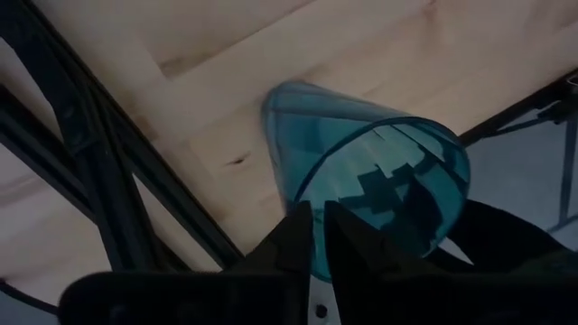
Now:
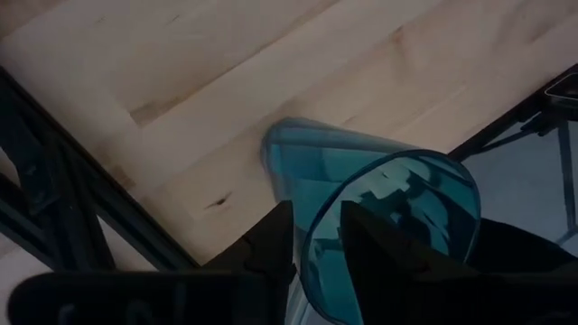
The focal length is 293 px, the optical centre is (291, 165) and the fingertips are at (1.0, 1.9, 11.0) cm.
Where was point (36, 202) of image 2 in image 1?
[75, 144]
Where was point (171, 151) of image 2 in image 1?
[195, 107]
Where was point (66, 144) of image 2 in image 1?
[97, 90]
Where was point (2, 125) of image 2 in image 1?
[40, 65]
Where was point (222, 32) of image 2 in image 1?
out of view
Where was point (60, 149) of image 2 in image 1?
[92, 94]
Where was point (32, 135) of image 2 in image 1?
[68, 78]
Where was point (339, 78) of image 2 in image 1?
[363, 49]
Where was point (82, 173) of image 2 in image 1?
[111, 121]
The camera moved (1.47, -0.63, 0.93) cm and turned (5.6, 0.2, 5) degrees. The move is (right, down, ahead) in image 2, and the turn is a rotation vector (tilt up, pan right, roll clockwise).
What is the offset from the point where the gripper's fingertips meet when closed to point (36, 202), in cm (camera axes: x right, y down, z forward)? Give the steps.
Same point in image 1: (75, 144)
Lens distortion: small
Corrected for the turn = (75, 144) rotated by (-5.6, -0.2, -5) degrees = (73, 192)
Parallax in x = 73 - 36 = 37 px
Pixels from centre = 73 - 291 = -218 px
Depth = (focal length * move right - pixels from centre * move ahead) / parallax = (293 * 1.47 - (-218) * 0.93) / 37 = (430.71 - (-202.74)) / 37 = 633.45 / 37 = 17.1 cm
Right of the camera ≈ -15.1 cm
Down from the camera ≈ 2.2 cm
Offset = (right, down, depth) - fingertips = (-15.1, 2.2, 17.1) - (1.0, 1.9, 11.0) = (-16.1, 0.3, 6.1) cm
Would closing now pinch that exact spot? no
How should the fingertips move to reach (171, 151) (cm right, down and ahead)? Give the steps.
Same point in image 1: (195, 107)
Lens distortion: small
Corrected for the turn = (195, 107) rotated by (-5.6, -0.2, -5) degrees = (192, 145)
Parallax in x = 192 - 171 = 21 px
Pixels from centre = 192 - 291 = -99 px
Depth = (focal length * move right - pixels from centre * move ahead) / parallax = (293 * 1.47 - (-99) * 0.93) / 21 = (430.71 - (-92.07)) / 21 = 522.78 / 21 = 24.9 cm
Right of the camera = (x - centre x) * depth / focal length = (171 - 291) * 24.9 / 293 = -10.2 cm
Down from the camera = (y - centre y) * depth / focal length = (151 - 165) * 24.9 / 293 = -1.2 cm
Offset = (right, down, depth) - fingertips = (-10.2, -1.2, 24.9) - (1.0, 1.9, 11.0) = (-11.2, -3.1, 13.9) cm
Would closing now pinch that exact spot? no
